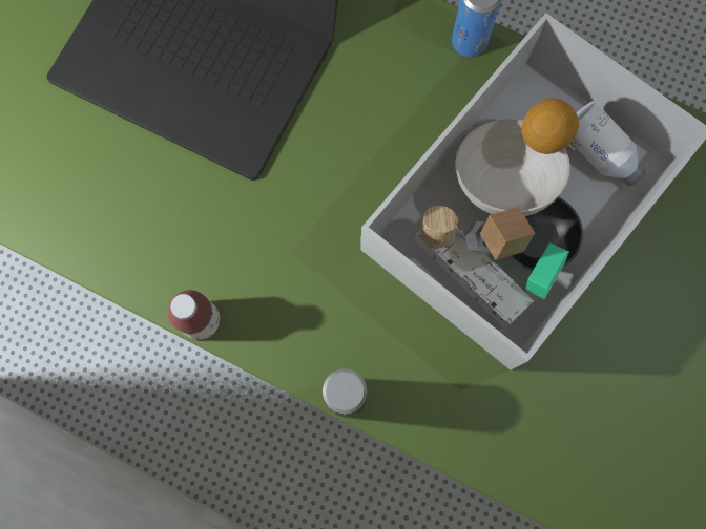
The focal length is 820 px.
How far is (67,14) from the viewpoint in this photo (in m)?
1.233

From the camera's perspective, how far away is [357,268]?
114.6 centimetres

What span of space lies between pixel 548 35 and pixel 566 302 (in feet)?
1.210

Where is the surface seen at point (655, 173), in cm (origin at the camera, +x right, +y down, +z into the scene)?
(42.1, -12.7, 116.9)

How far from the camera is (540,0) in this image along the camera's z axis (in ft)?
6.430

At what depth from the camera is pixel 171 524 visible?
1.377 metres

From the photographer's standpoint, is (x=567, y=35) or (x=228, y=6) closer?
(x=567, y=35)

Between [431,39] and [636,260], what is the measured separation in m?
0.432

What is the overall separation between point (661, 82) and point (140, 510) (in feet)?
4.766

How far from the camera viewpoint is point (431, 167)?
113.2cm

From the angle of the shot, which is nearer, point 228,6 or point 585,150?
point 585,150

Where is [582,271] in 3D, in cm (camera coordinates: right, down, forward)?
(31.3, 0.9, 114.0)

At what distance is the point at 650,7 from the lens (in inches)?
76.89

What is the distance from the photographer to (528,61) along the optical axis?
1207 mm

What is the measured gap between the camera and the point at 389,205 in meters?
1.055

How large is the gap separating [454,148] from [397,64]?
154 millimetres

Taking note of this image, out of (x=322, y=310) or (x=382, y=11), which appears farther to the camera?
(x=382, y=11)

